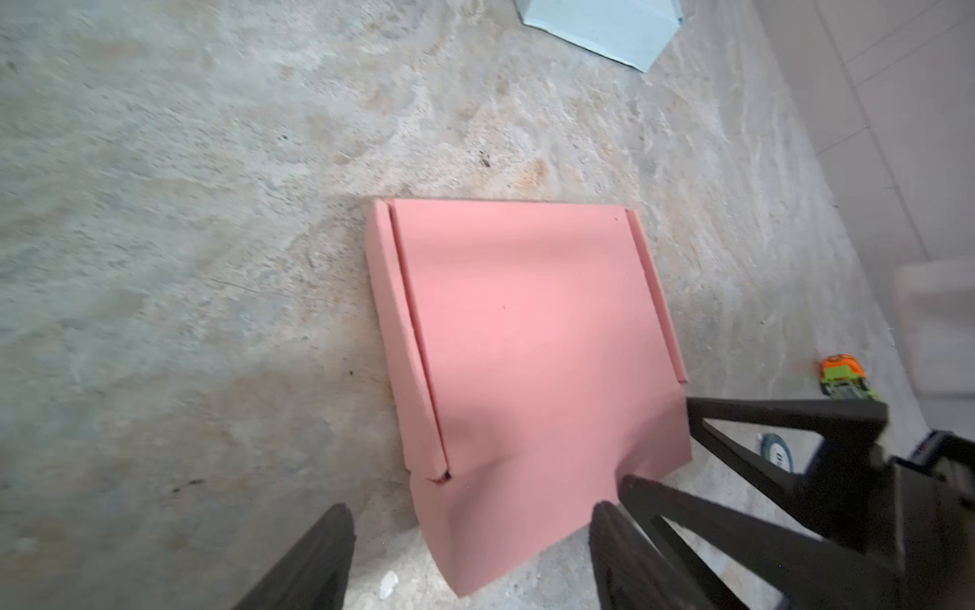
Side offset from my fingertips to the pink paper box located at (533, 352)? No need to be exact. right: 29 mm
Robot, how far forward along the gripper's pointing direction is the pink paper box located at (533, 352) from your fingertips? No need to be exact. 69 mm
Need the vertical delta between the gripper's pointing axis and the pink paper box located at (533, 352) in end-effector coordinates. No need to be exact. up: 9 mm
